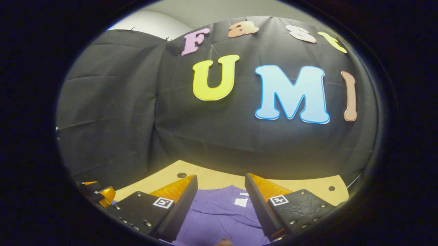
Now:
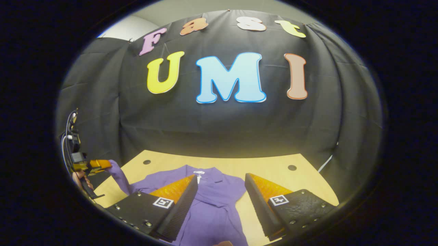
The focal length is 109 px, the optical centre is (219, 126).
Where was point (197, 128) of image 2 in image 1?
[251, 146]
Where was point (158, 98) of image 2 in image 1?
[205, 105]
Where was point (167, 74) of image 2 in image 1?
[219, 79]
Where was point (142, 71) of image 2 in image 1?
[186, 72]
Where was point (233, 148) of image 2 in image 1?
[285, 171]
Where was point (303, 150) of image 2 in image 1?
[342, 172]
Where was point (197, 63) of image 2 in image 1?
[257, 70]
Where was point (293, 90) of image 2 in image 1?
[348, 111]
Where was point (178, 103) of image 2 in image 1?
[232, 115]
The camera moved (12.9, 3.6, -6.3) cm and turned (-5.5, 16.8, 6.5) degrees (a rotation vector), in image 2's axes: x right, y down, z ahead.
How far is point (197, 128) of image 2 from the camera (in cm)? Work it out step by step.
Match in image 1: (251, 146)
Lens distortion: too large to triangulate
Depth by eye ≈ 56.8 cm
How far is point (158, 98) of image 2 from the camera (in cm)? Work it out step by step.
Match in image 1: (205, 105)
Lens distortion: too large to triangulate
Depth by eye ≈ 56.9 cm
